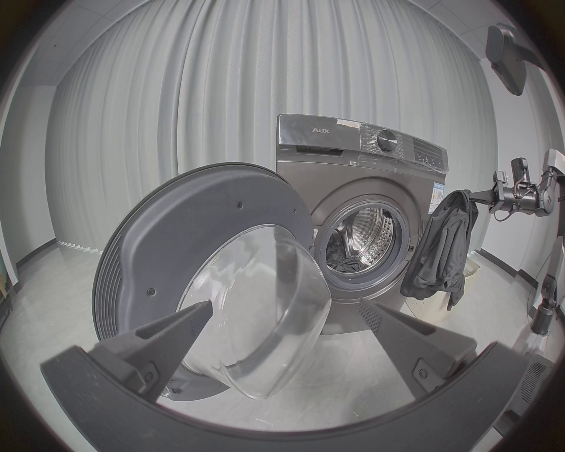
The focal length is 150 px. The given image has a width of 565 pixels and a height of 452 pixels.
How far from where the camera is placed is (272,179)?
0.214 metres

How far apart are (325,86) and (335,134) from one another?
752 mm

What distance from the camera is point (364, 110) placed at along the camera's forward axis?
0.744 metres

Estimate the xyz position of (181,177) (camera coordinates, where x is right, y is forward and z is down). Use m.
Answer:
(-0.105, 0.138, -0.049)

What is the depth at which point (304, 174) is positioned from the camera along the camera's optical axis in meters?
0.384

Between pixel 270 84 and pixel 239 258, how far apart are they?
99.1 centimetres

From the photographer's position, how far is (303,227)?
1.087 ft

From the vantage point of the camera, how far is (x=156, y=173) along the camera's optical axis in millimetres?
809

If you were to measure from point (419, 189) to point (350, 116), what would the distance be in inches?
27.77

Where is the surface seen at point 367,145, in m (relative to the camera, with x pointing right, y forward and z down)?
(0.224, 0.344, -0.210)

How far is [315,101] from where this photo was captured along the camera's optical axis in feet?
2.460

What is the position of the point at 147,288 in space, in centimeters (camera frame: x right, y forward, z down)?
(-12.3, 10.4, 5.8)

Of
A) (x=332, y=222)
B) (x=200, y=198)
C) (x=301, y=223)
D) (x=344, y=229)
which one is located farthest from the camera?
(x=344, y=229)

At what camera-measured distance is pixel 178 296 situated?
0.431 feet

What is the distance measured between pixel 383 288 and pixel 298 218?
1.660ft

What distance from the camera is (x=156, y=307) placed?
0.111m

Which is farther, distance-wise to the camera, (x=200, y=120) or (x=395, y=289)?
(x=200, y=120)

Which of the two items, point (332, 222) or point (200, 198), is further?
point (332, 222)

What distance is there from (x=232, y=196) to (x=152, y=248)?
0.097 metres

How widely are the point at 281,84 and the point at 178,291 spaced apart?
3.509ft

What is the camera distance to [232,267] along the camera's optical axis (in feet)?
0.563

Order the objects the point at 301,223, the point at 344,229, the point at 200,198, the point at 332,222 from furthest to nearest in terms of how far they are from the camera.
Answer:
the point at 344,229 > the point at 332,222 > the point at 301,223 > the point at 200,198
